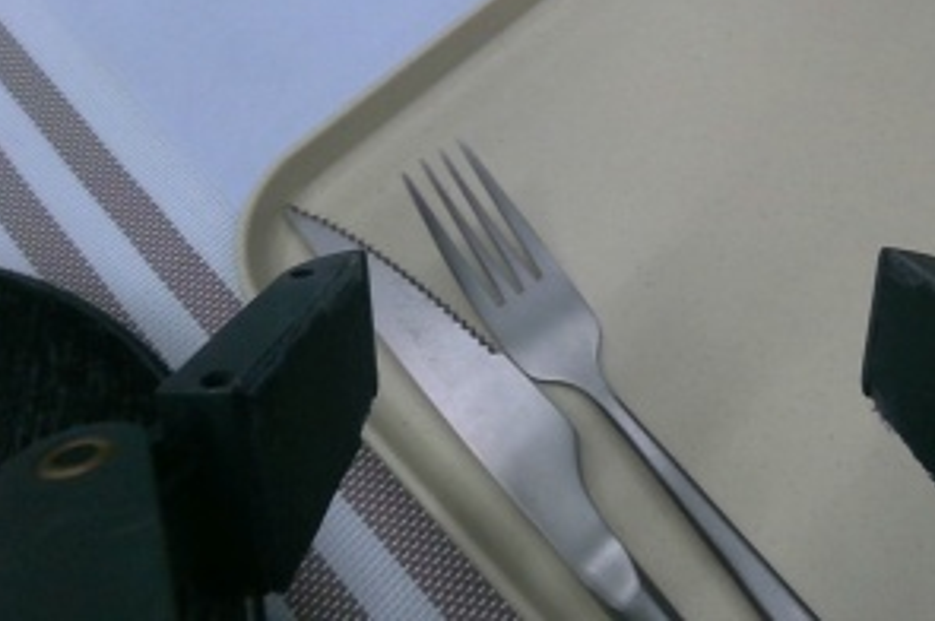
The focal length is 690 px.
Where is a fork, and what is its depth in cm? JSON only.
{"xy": [530, 308], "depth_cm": 17.8}
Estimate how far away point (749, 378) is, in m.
0.169
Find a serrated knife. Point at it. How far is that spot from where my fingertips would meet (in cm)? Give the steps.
Where the fingertips would meet: at (625, 286), depth ≈ 11.4 cm
Serrated knife: at (515, 429), depth ≈ 16.5 cm
Ahead = object depth − fingertip depth = 16.5 − 11.4 = 5.1 cm
Right of the fingertips ≈ -2.2 cm
Down from the fingertips ≈ 3.7 cm
Total distance = √(ahead² + right² + down²) = √(5.1² + (-2.2)² + 3.7²) = 6.7 cm
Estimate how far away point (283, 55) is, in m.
0.218
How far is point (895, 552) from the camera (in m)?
0.152
